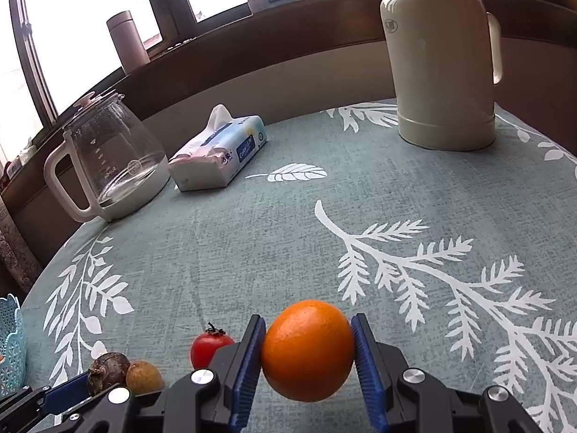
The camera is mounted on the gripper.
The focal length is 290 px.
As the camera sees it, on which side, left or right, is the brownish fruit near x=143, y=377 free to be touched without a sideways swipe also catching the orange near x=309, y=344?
left
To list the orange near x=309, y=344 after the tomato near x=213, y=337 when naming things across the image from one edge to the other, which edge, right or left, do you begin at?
left
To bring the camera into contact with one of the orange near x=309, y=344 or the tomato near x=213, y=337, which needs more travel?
the tomato
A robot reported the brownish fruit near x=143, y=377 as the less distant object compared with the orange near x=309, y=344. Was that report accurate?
no
